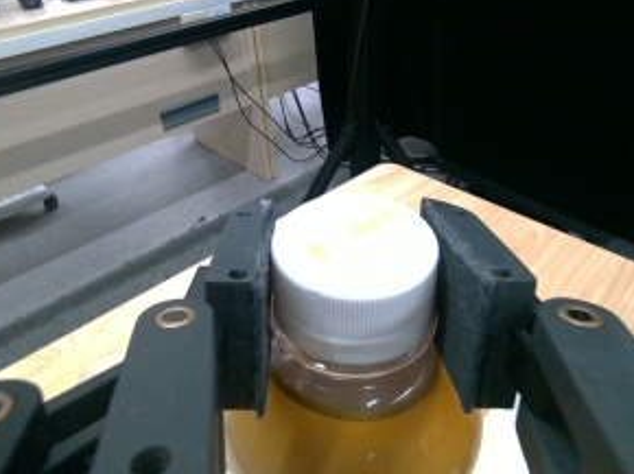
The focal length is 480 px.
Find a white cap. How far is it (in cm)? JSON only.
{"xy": [353, 243], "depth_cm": 8.5}
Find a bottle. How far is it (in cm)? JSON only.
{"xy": [366, 413], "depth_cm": 7.9}
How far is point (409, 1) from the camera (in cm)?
143.0
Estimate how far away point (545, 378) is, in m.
0.064
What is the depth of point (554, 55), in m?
1.193
